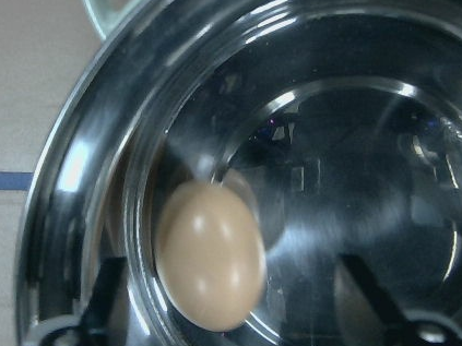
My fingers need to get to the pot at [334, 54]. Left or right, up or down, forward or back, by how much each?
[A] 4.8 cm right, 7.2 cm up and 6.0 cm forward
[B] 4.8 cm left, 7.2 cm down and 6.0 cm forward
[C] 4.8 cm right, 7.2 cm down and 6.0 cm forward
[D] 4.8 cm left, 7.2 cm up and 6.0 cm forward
A
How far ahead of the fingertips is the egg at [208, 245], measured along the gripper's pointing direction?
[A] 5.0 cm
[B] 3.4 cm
B
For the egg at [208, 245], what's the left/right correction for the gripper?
0.6 cm left.
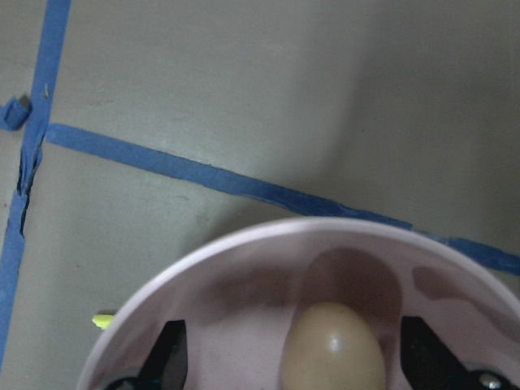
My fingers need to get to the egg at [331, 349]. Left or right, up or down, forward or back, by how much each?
1.5 cm right, 0.2 cm down and 1.2 cm back.
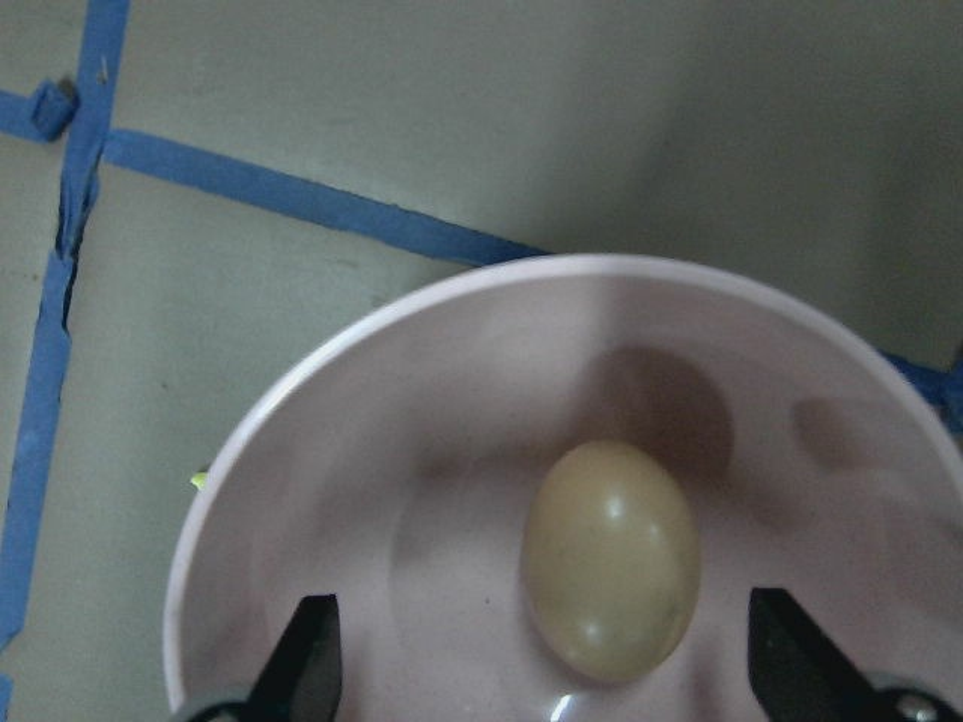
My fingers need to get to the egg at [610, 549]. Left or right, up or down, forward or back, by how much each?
1.6 cm right, 1.5 cm up and 0.1 cm forward.
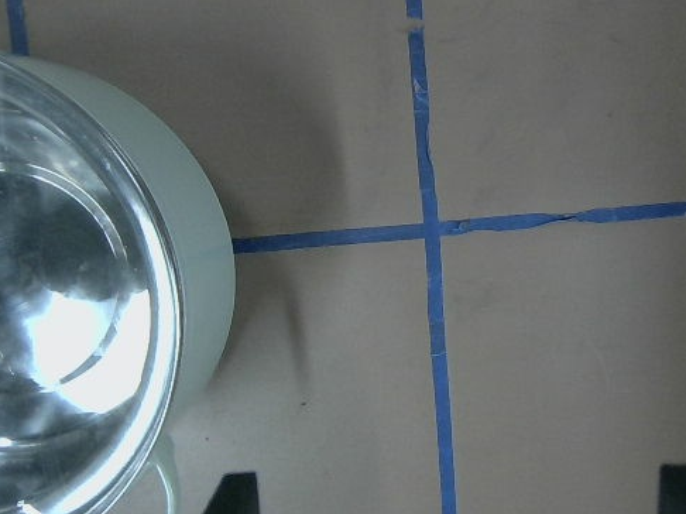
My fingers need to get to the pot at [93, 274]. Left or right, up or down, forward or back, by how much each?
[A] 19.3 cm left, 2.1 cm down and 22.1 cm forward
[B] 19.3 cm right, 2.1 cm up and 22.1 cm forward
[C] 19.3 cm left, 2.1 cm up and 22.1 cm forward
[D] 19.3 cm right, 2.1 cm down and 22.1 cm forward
C
